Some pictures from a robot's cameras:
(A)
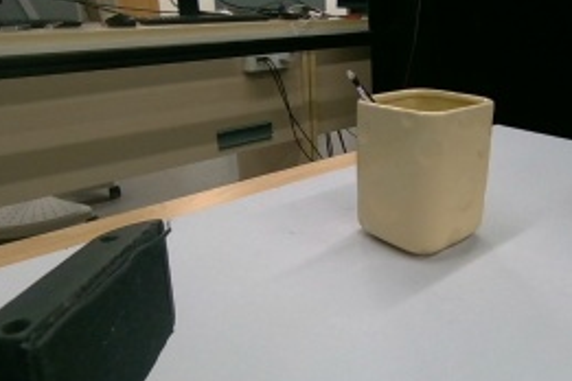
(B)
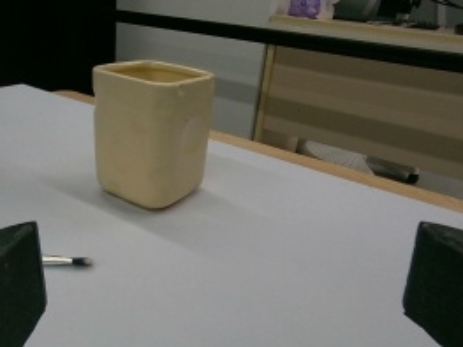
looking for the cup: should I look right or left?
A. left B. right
A
